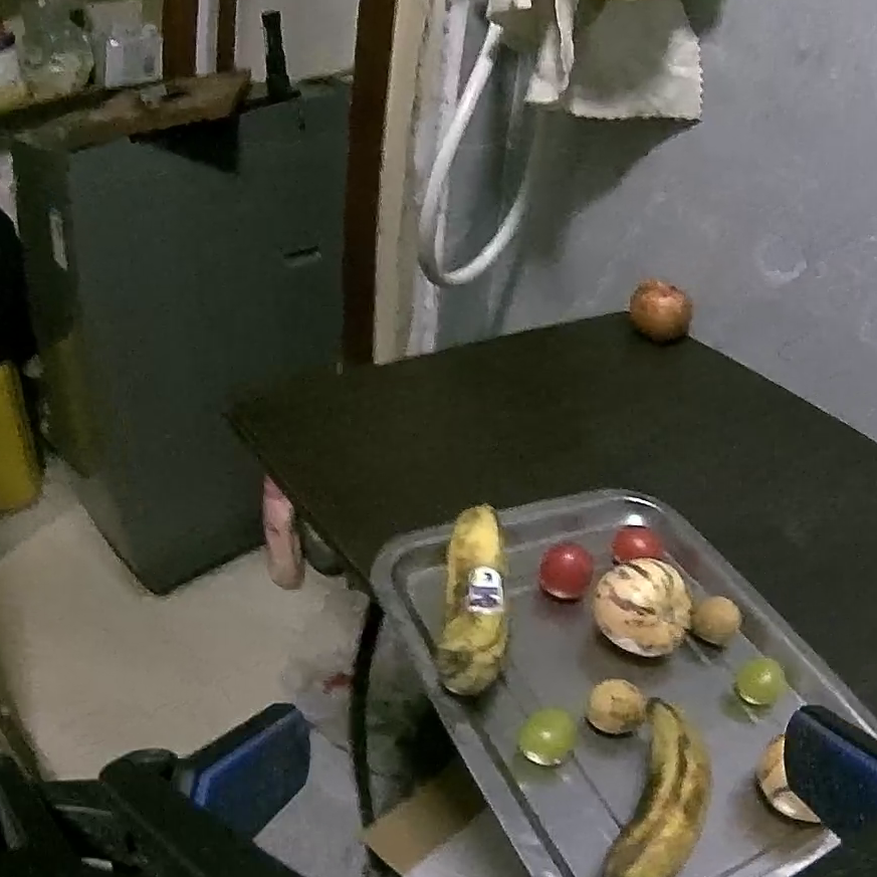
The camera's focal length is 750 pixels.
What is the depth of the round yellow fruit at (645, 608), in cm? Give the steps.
True size: about 5.2 cm
Edge pixels: (593, 608), (690, 608)
Size in pixels = 690 - 593 = 97 px
Distance from the camera = focal length * true size / size in pixels = 750 * 5.2 / 97 = 40.2 cm
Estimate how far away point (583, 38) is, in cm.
63.1
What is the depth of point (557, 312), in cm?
92.8
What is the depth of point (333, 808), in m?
1.06
